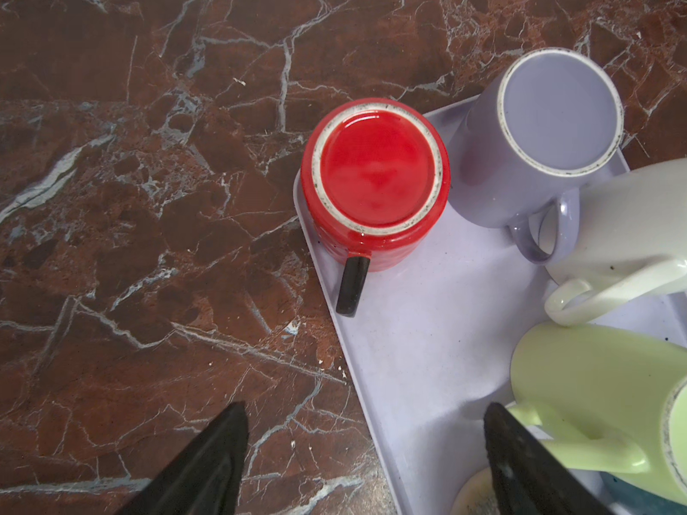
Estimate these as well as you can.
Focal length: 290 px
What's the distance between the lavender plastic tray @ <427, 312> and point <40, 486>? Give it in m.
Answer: 0.301 m.
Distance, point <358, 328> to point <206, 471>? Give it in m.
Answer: 0.157 m.
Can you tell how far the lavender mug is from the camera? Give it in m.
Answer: 0.153 m.
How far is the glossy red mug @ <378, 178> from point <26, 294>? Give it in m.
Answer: 0.283 m.
